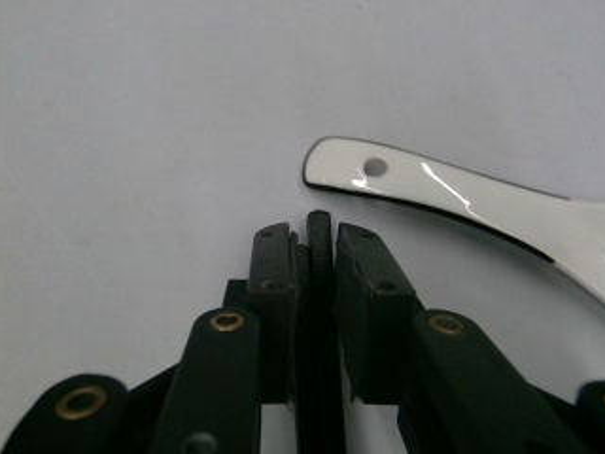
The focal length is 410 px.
Question: Distance of point (227, 367) from the lens? Tell me briefly.
Answer: Approximately 5.5 cm.

Question: Camera distance of point (369, 178)? Answer in a sentence.
Answer: It's roughly 10.9 cm from the lens.

Question: Camera distance of point (99, 25)? Tell me briefly.
Answer: Maybe 13.4 cm.

Question: How far back from the lens is point (0, 394)? Tell me briefly.
Answer: Maybe 9.6 cm.

Question: How much farther away does point (118, 231) sit than point (290, 246)? Answer in a sentence.
Answer: It's 2.6 cm farther away.

